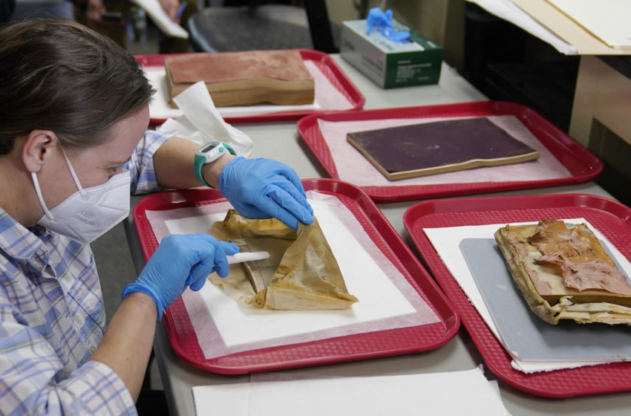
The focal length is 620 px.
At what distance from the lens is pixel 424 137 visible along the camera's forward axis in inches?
58.3

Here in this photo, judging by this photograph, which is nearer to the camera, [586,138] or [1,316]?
[1,316]

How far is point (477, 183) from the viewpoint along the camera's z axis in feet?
4.42

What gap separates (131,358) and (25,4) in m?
2.53

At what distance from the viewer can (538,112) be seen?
1643 mm

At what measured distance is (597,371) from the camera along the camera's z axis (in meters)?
0.88

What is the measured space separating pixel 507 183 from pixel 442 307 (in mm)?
470

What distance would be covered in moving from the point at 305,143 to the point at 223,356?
729mm

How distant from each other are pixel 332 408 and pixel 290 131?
883mm

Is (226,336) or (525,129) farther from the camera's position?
(525,129)

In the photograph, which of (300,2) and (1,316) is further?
(300,2)

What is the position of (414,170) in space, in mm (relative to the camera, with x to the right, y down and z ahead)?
(215, -81, 1345)

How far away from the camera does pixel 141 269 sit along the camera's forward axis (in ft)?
3.59

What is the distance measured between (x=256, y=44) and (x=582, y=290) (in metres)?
1.89

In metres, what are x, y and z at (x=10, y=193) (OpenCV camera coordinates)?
(-0.42, -0.02, 0.85)

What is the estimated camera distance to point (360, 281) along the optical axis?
40.9 inches

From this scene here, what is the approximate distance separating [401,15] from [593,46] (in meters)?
1.09

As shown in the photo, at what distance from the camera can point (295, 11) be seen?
2875 millimetres

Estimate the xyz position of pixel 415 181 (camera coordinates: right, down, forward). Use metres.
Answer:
(0.22, -0.06, 1.35)

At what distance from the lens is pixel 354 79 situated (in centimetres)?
184

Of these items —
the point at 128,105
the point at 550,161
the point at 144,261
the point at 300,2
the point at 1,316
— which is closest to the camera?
the point at 1,316

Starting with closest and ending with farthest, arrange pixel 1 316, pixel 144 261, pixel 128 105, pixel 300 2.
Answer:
pixel 1 316 → pixel 128 105 → pixel 144 261 → pixel 300 2

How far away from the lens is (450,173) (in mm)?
1387
